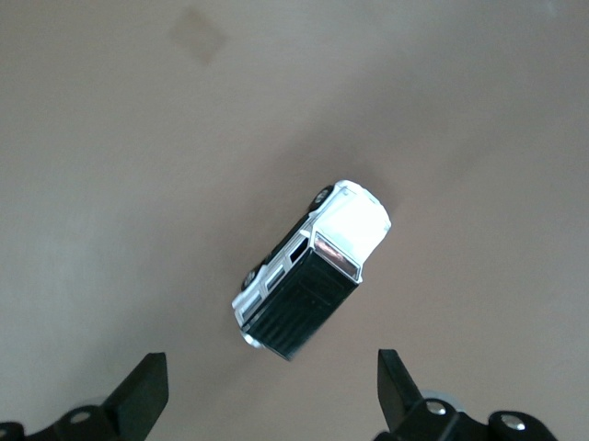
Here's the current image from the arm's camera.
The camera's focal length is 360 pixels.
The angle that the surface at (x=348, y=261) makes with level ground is 58 deg.
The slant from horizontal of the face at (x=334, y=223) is 11 deg.
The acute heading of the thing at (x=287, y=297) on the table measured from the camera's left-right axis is 49 deg.
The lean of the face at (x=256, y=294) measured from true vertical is 7 deg.
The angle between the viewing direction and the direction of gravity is 17 deg.
